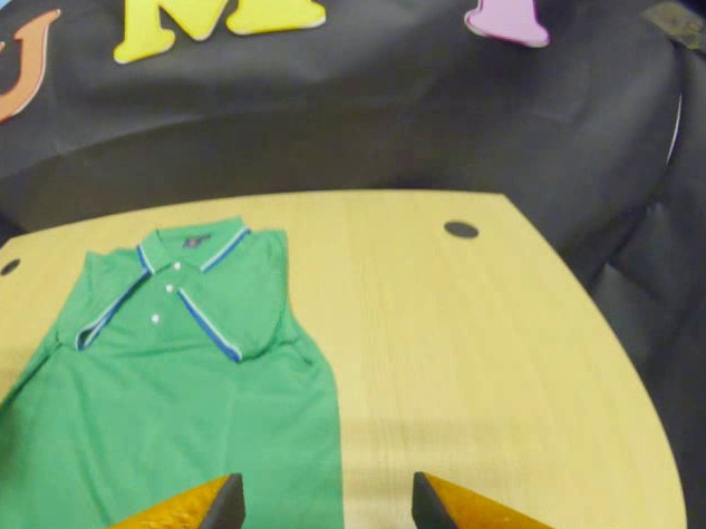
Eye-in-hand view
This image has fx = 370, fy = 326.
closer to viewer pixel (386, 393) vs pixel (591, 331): Pixel (386, 393).
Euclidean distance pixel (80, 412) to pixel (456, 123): 697 mm.
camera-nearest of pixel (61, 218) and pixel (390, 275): Pixel (390, 275).
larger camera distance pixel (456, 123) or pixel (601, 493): Pixel (456, 123).
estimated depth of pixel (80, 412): 239 mm.
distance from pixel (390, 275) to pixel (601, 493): 358 mm.
